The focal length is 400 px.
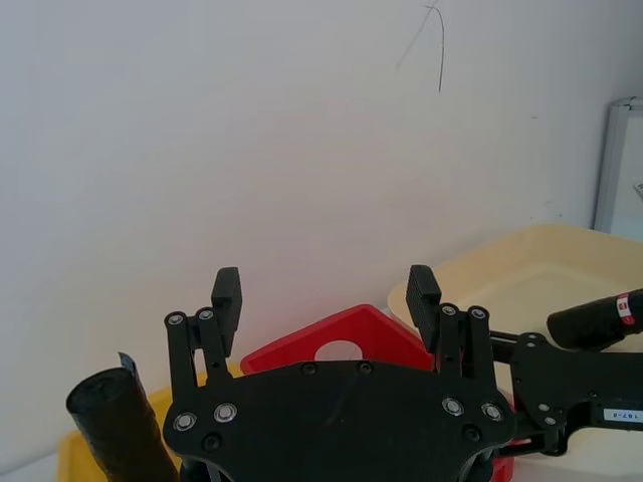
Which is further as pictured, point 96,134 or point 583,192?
point 583,192

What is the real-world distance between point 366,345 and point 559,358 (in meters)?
0.29

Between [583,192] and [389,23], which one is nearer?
[389,23]

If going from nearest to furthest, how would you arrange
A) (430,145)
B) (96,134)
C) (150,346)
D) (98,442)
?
(98,442), (96,134), (150,346), (430,145)

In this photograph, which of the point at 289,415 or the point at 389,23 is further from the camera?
the point at 389,23

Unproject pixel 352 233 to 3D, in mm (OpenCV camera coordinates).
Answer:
(45, -13, 567)

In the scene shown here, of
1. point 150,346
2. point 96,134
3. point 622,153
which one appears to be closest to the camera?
point 96,134

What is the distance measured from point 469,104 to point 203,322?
579 millimetres

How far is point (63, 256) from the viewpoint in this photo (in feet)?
1.32

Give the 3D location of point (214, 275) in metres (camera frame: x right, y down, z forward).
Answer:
(-0.129, 0.040, 0.482)

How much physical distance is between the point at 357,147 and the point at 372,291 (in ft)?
0.73

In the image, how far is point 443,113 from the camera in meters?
0.58

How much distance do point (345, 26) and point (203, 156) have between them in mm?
235

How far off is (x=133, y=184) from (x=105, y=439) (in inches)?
9.66

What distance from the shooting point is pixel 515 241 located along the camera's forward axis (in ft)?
2.20

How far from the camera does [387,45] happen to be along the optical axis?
51.3 centimetres

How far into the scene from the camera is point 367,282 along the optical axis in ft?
1.99

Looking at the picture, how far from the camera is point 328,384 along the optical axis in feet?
0.38

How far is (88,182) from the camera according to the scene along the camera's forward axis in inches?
15.73

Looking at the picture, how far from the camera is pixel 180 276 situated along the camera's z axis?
46.2cm

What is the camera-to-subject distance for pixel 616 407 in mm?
240

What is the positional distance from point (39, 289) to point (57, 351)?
0.08 metres

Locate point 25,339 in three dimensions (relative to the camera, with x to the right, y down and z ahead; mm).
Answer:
(-312, 103, 414)
